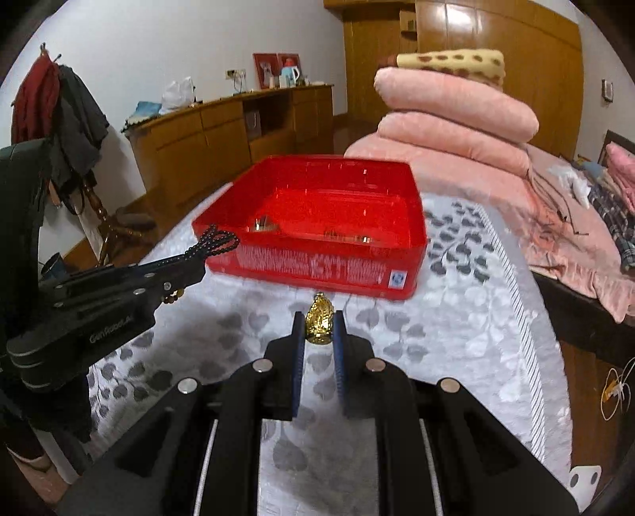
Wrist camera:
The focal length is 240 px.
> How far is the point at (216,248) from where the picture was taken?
17.9cm
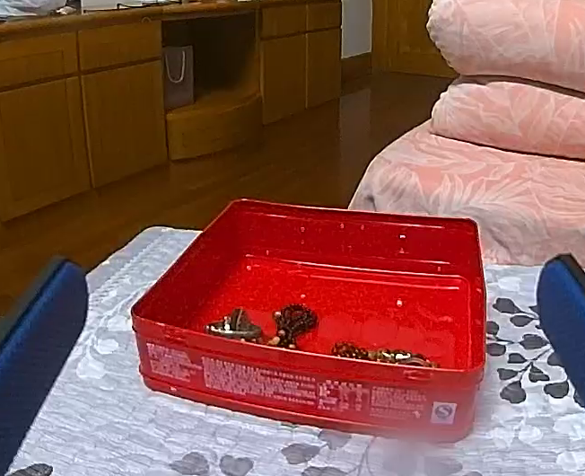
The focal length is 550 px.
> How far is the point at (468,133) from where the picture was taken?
105.5cm
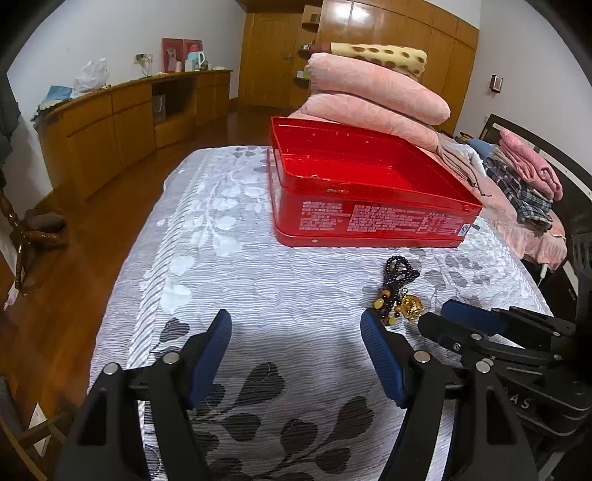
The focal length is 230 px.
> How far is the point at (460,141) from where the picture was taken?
170.4cm
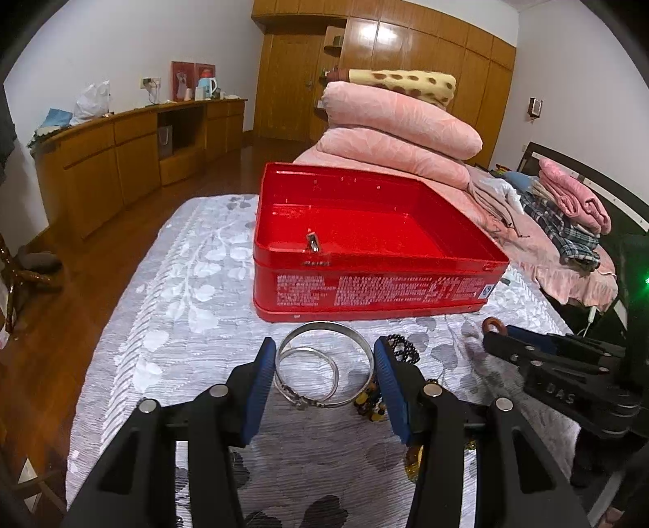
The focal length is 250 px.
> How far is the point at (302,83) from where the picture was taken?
299.6cm
